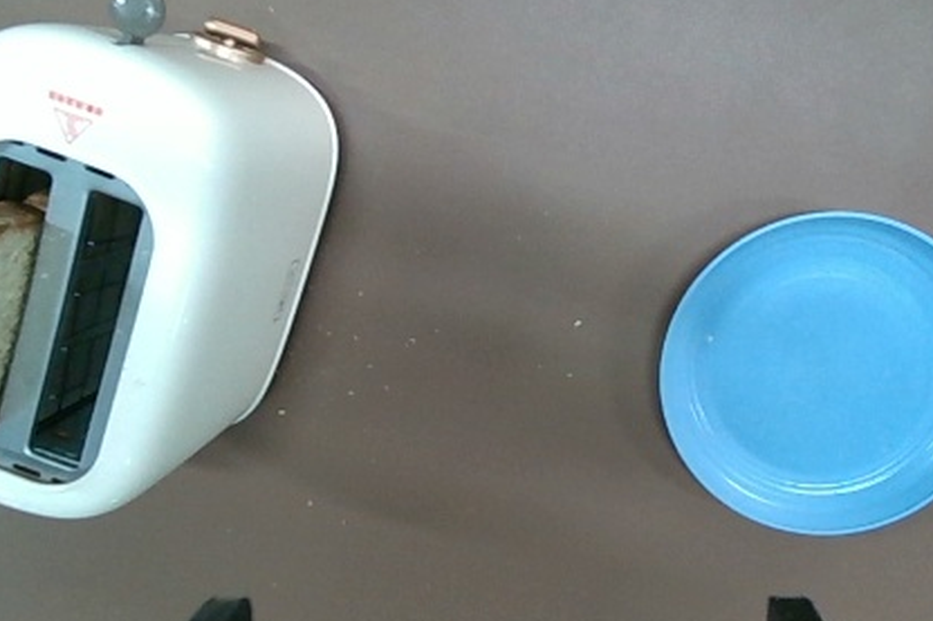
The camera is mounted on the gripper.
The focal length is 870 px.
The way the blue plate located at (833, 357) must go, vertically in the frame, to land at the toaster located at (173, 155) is up.
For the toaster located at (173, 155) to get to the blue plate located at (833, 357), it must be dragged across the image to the right.
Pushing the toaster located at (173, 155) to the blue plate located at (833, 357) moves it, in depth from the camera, farther
